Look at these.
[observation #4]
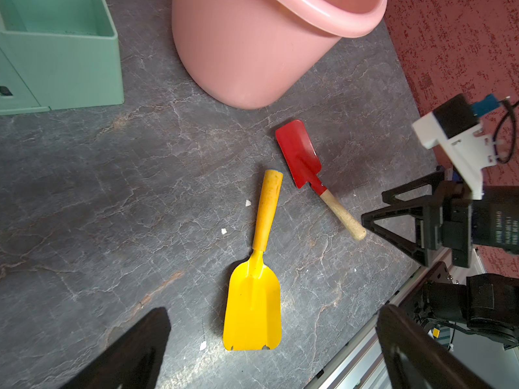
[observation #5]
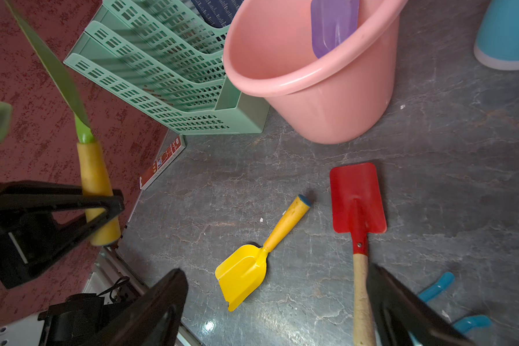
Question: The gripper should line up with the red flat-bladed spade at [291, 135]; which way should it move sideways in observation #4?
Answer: right

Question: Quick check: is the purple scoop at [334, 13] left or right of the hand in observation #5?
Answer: right

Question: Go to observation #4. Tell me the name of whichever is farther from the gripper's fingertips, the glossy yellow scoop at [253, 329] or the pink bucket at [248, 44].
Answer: the pink bucket

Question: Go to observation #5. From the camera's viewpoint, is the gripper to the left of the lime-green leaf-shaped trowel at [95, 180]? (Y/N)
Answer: N

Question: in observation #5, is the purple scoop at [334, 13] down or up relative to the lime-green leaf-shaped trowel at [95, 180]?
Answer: up

